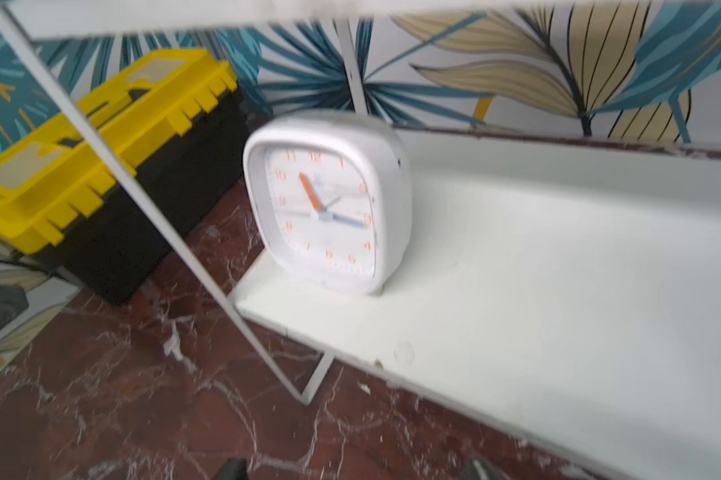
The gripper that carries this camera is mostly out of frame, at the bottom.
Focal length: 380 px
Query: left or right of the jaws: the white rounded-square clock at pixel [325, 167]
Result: My answer: left.
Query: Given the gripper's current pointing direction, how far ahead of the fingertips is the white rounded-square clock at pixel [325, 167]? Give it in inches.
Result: About 5.3 in along the axis.
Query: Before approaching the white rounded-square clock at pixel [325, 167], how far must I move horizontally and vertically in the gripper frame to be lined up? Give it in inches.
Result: Move the gripper 0.6 in to the left and 1.5 in up.
